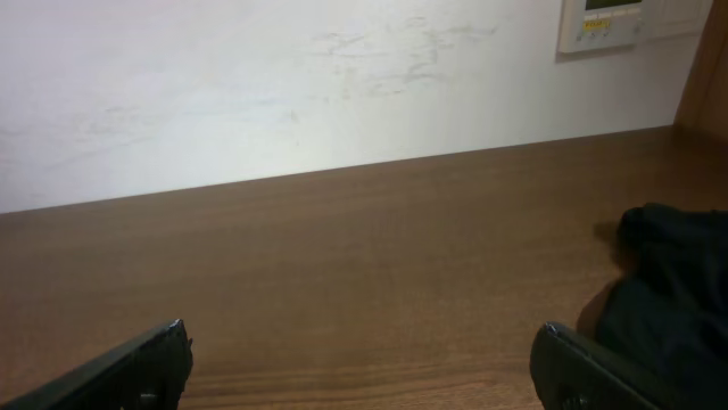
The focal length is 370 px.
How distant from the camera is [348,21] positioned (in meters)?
0.535

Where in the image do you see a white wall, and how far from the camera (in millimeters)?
(284, 79), 570 millimeters

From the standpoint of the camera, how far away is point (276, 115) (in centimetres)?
59.6

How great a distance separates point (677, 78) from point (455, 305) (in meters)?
0.580

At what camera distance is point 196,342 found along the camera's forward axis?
333mm

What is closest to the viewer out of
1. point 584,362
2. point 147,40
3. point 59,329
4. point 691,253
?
point 584,362

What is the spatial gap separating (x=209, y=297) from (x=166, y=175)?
0.338 m

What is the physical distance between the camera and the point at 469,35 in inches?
21.64

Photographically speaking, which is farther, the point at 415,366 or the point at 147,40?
the point at 147,40

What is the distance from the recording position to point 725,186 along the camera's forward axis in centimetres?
44.7

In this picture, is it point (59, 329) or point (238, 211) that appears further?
point (238, 211)

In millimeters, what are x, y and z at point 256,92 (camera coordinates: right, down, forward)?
(-163, -173, 577)

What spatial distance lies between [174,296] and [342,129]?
35.5cm

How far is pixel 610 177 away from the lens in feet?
1.637

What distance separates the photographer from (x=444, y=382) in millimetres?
269

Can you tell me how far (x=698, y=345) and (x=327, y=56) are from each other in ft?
1.727

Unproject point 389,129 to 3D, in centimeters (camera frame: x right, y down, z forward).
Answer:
(4.8, -12.3, 61.4)

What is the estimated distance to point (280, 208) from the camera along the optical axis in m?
0.533
